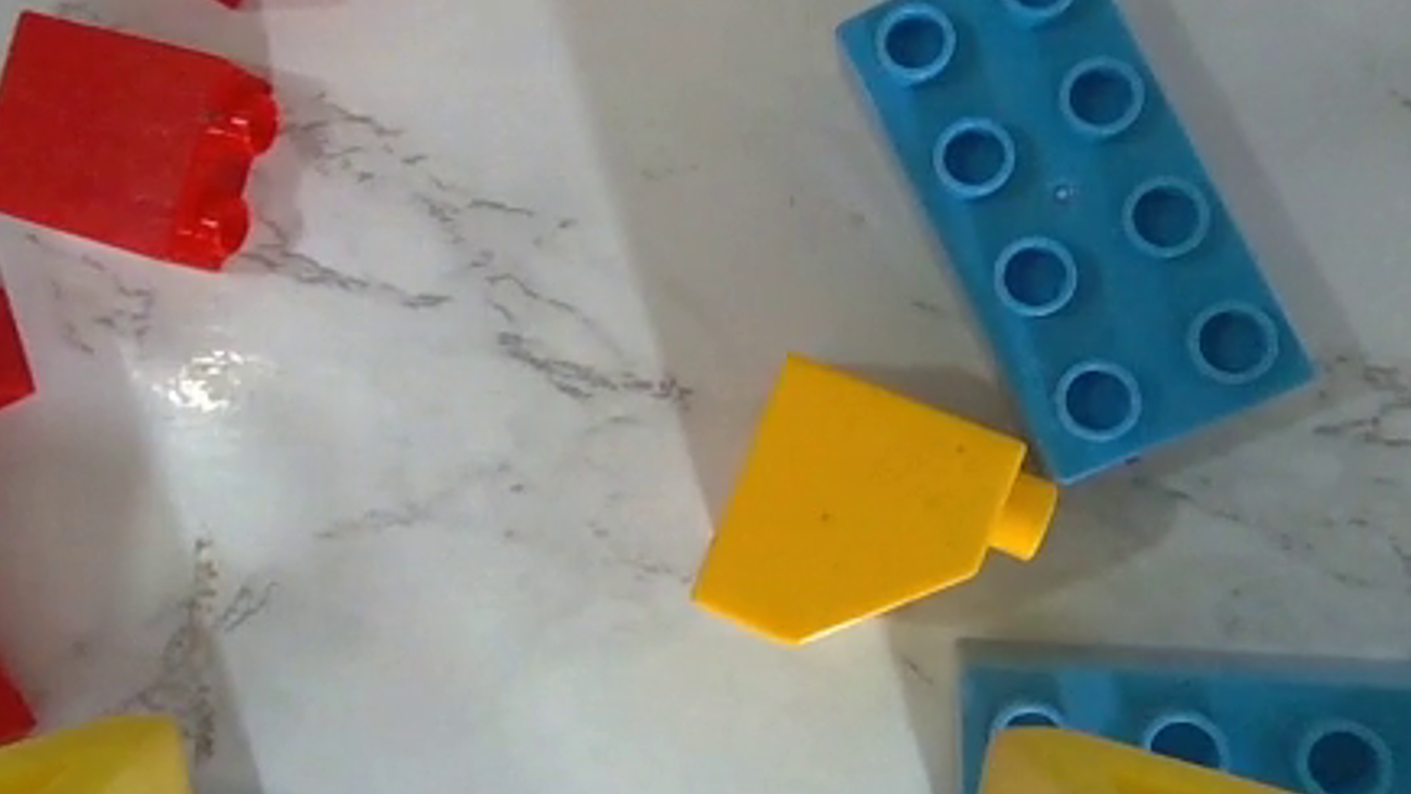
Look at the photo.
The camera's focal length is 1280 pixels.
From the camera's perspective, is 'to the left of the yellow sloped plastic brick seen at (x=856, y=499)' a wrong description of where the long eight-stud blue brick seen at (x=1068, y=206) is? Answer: yes
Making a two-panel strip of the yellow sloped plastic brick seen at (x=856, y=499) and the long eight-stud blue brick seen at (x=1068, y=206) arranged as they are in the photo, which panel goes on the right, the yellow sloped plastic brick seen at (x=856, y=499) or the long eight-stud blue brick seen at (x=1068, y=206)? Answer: the long eight-stud blue brick
